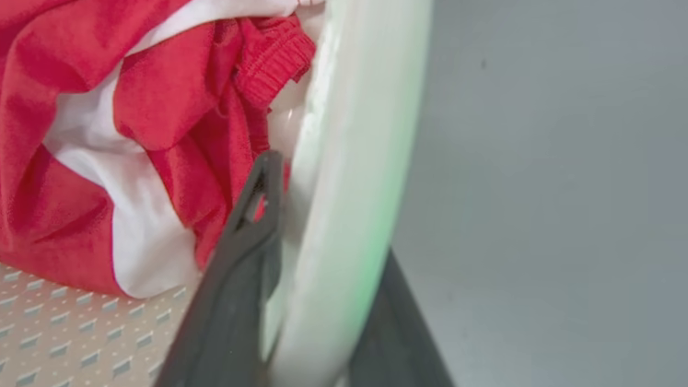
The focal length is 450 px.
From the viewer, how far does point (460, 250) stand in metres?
0.26

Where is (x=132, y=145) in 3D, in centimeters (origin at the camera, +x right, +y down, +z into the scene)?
(-9.2, -2.1, 18.7)

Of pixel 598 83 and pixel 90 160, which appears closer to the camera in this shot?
pixel 90 160

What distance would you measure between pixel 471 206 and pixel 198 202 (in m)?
0.14

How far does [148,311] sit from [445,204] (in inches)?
6.23

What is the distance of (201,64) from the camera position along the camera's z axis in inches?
7.25

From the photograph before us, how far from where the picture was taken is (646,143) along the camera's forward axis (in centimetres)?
23.5

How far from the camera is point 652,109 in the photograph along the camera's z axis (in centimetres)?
23.2

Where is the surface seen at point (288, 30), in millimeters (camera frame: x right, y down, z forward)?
(-26, -75, 201)

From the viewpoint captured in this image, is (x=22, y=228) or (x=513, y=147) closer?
(x=22, y=228)

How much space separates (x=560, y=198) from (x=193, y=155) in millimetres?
184

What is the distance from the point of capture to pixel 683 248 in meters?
0.24

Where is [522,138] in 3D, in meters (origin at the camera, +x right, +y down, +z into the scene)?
(0.092, -0.029, 0.244)

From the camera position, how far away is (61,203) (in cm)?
17.7

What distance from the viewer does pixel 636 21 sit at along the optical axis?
228 mm

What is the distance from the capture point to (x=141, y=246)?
181mm

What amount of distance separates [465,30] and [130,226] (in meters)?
0.19

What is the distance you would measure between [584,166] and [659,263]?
5.9cm

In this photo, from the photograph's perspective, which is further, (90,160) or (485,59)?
(485,59)

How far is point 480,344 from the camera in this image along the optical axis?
258 millimetres

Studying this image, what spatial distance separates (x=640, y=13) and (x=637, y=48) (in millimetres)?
17
